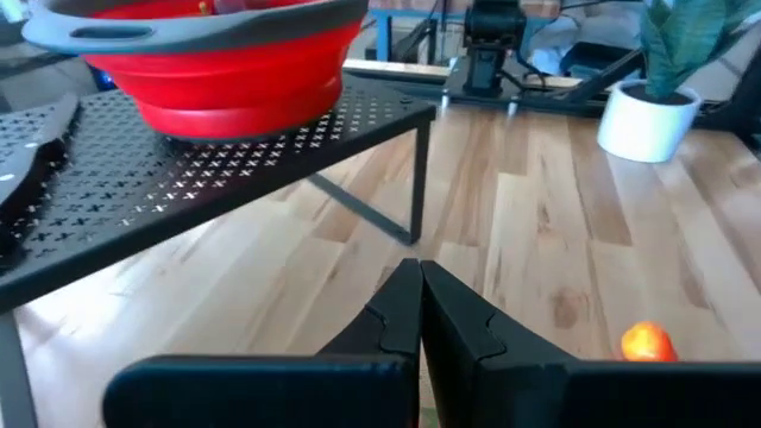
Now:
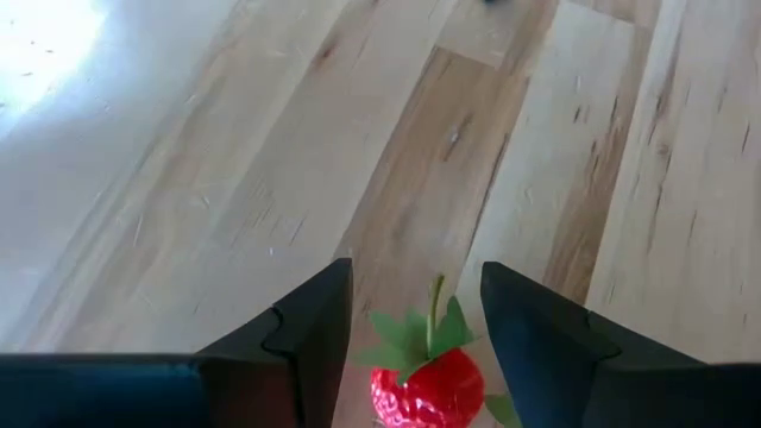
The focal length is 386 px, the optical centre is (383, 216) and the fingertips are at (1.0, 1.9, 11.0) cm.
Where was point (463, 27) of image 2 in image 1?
[397, 257]
